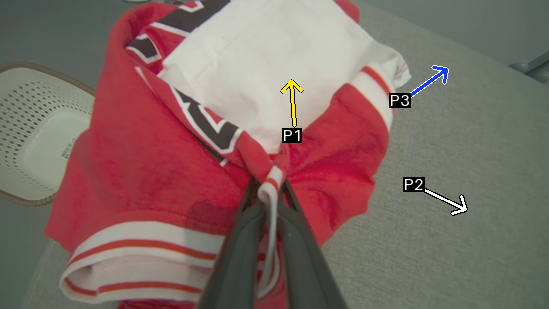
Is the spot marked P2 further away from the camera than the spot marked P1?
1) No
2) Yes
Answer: 2
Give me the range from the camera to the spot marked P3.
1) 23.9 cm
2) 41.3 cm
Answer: 1
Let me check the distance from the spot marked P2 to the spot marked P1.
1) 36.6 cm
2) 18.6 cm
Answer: 2
